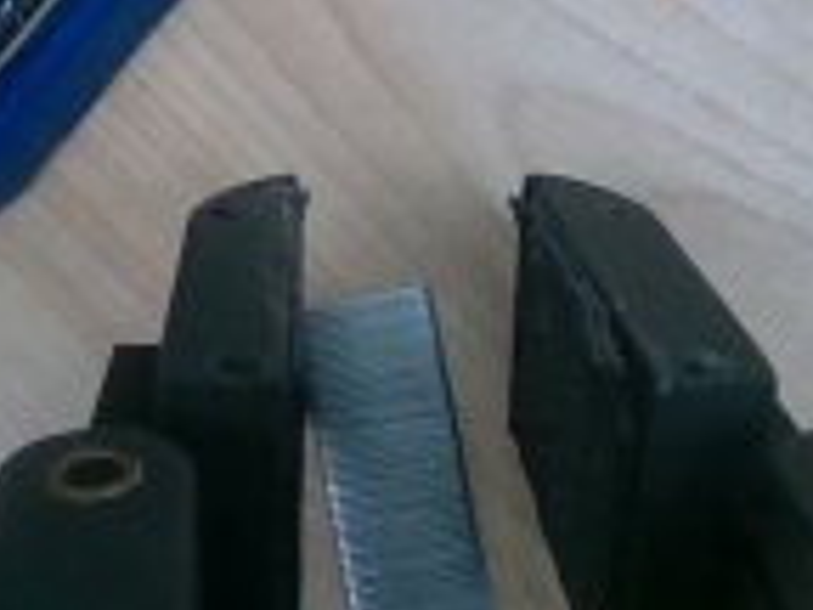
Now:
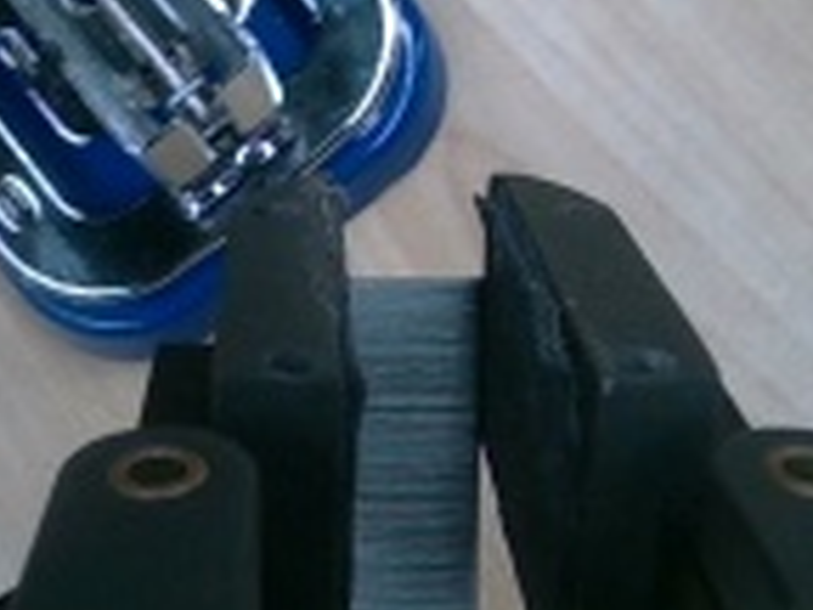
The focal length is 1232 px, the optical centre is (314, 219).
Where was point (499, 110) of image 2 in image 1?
out of view
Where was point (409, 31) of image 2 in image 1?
out of view
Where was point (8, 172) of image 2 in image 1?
out of view
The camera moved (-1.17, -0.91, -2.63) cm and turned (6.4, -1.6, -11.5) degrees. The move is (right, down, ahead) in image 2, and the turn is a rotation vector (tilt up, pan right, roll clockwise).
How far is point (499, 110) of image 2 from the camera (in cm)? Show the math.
Match in image 1: out of view, so can't triangulate
Depth by eye ≈ 14.9 cm
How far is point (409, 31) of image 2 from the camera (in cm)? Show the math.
Match in image 1: out of view, so can't triangulate
Depth by eye ≈ 14.1 cm
